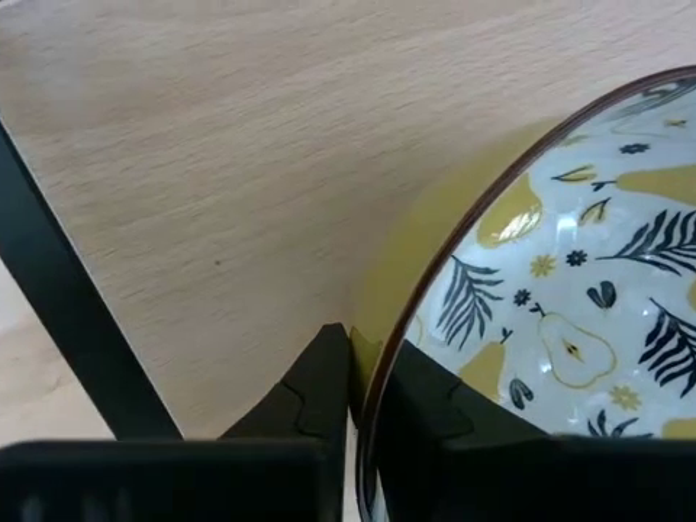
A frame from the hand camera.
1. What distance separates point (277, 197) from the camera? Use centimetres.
12.8 cm
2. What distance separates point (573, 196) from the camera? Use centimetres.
12.9 cm
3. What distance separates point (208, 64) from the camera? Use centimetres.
11.4 cm
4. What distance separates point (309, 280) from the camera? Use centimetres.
13.7 cm
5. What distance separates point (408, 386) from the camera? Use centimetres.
7.5 cm
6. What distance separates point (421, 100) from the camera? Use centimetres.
13.7 cm
